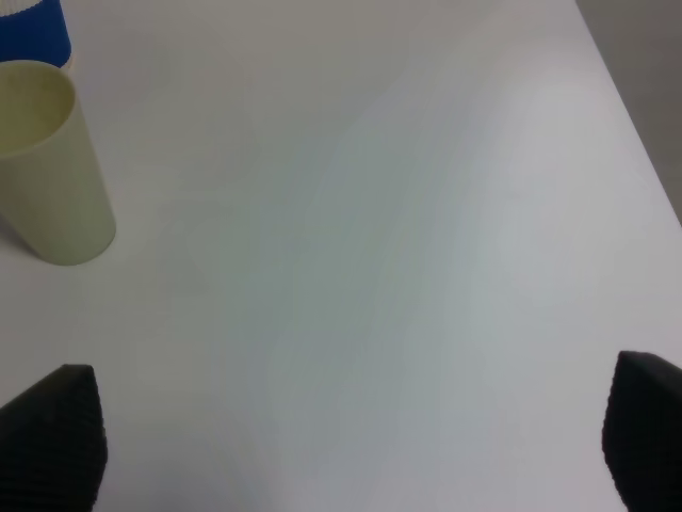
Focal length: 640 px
[request] Find: distance between gripper tips and the tall pale yellow-green cup. [metres] Number only.
[reply] 0.278
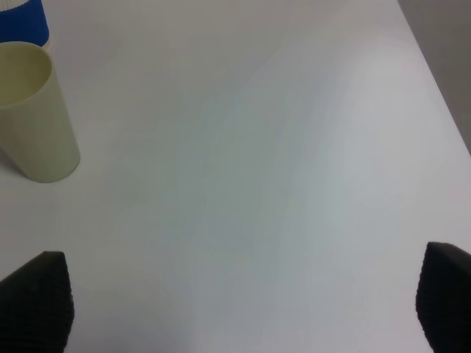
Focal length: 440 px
[request] Find: distance between gripper tips and the blue cup at <23, 23>. [metres] Number only.
[reply] 0.423
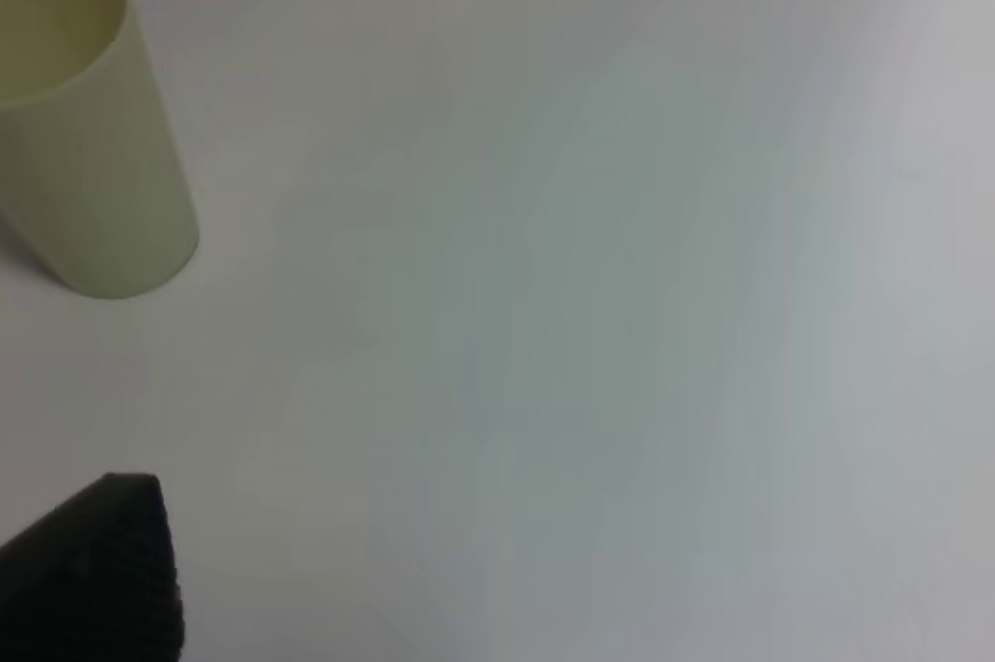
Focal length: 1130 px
[request] Find: distance between gripper tips and the tall pale yellow-green cup. [metres] Number only.
[reply] 0.278
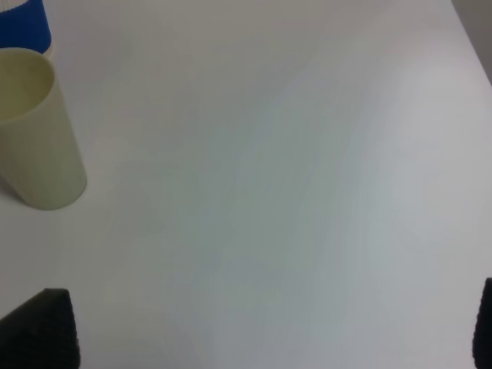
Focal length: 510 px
[request] Find: distance between gripper tips and the tall pale yellow-green cup. [metres] Number only.
[reply] 0.276
